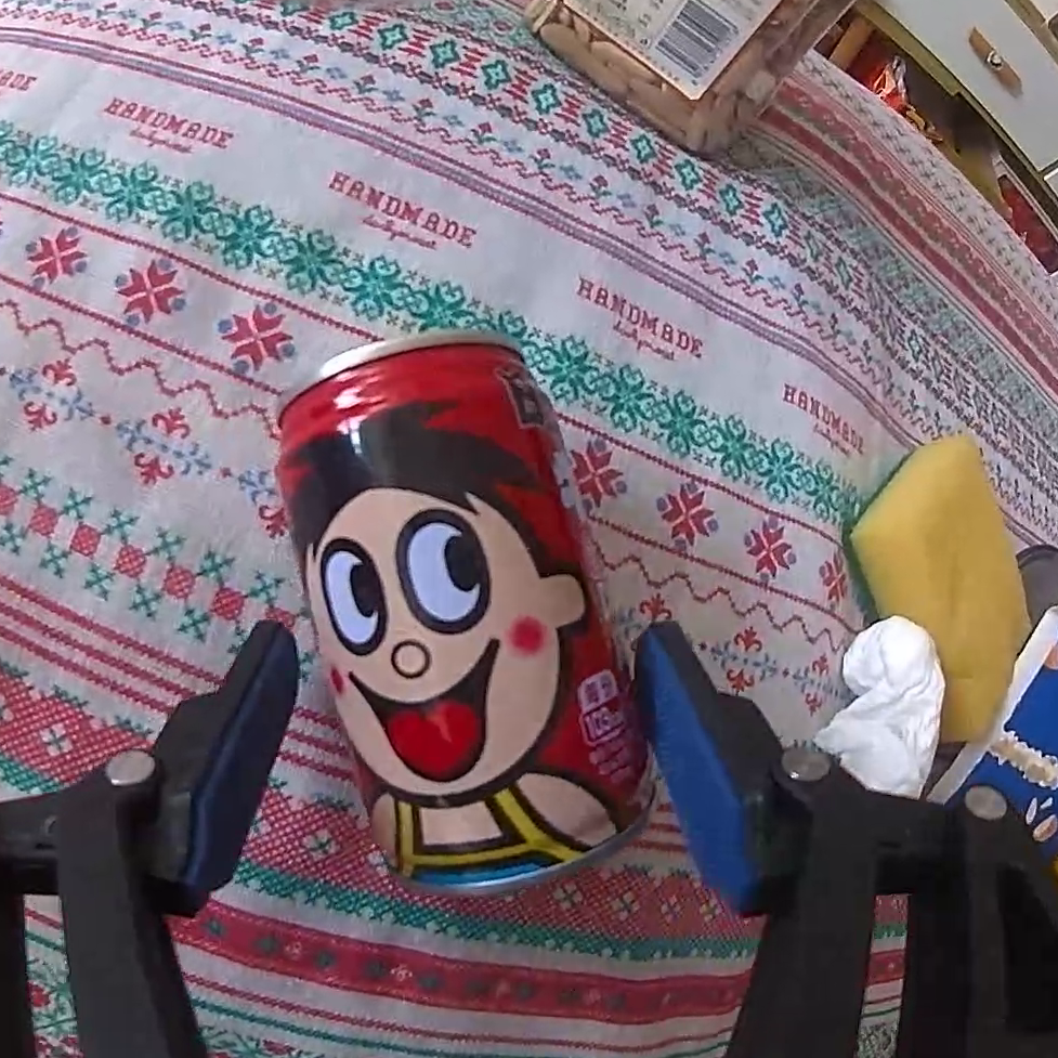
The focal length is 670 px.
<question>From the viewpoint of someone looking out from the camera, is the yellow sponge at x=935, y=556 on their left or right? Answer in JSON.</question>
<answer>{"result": "right"}</answer>
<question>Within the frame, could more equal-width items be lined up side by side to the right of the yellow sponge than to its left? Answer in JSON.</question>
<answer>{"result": "no"}</answer>
